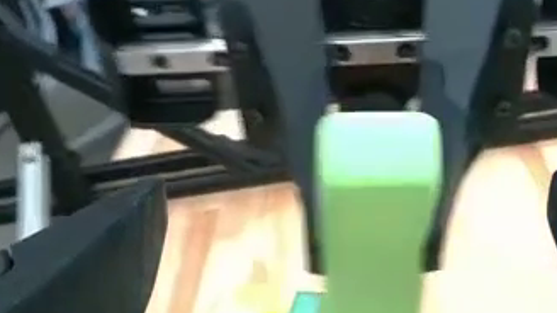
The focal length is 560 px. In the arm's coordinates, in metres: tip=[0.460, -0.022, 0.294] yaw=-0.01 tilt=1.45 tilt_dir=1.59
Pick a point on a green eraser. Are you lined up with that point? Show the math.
Green eraser: pixel (379, 147)
Going straight down, the gripper lands at: (372, 203)
Error right in the image ≈ 0.004 m
Error up in the image ≈ -0.004 m
Image right, in the arm's axes = (cos(yaw), sin(yaw)) = (cos(-0.01), sin(-0.01)) = (1.000, -0.010)
Image up, in the arm's axes = (-sin(yaw), cos(yaw)) = (0.010, 1.000)
Move = error right * image right + error up * image up = 0.004 * (1.000, -0.010) + (-0.004) * (0.010, 1.000) = (0.004, -0.004) m
Goal = tip + move = (0.460, -0.022) + (0.004, -0.004) = (0.464, -0.026) m
Length of the move = sqrt(0.004^2 + (-0.004)^2) = 0.006 m
Lined up (within 0.02 m)? 0.006 < 0.02, so yes
